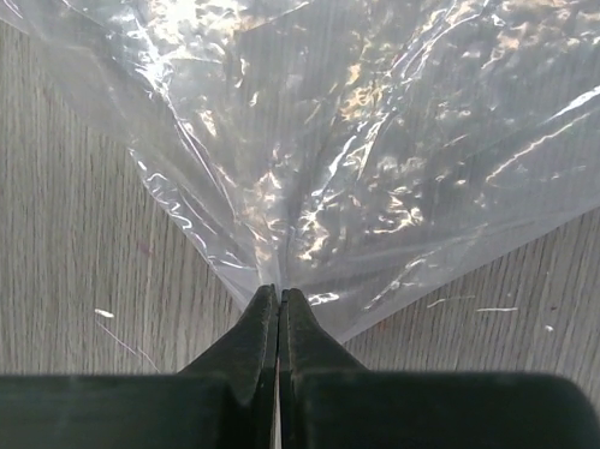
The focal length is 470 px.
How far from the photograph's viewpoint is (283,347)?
96 millimetres

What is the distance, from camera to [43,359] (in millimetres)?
209

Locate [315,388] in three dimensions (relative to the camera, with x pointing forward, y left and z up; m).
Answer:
(0.035, -0.001, -0.012)

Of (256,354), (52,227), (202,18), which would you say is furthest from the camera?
(52,227)

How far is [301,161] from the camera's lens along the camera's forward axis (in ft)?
0.610

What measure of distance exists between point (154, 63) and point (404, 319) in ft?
0.480

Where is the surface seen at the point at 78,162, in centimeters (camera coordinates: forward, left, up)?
(19.2, 9.1, 2.5)

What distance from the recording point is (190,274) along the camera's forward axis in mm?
201

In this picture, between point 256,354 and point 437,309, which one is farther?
point 437,309

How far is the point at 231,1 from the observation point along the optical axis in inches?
6.91

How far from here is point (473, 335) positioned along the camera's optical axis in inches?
8.13

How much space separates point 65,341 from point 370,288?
138 mm

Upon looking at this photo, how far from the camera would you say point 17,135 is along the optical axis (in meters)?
0.190

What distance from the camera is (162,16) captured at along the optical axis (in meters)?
0.177

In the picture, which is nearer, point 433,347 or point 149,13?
point 149,13

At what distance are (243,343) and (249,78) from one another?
11.8 cm

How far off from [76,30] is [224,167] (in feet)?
0.248

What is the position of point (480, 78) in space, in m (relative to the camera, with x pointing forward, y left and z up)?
(0.182, -0.068, 0.055)

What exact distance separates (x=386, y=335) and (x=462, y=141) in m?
0.087

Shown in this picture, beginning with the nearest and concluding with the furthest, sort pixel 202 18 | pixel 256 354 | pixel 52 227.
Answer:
1. pixel 256 354
2. pixel 202 18
3. pixel 52 227

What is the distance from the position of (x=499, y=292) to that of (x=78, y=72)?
0.194 m

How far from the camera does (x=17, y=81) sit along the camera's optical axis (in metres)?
0.186

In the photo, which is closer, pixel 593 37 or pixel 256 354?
pixel 256 354
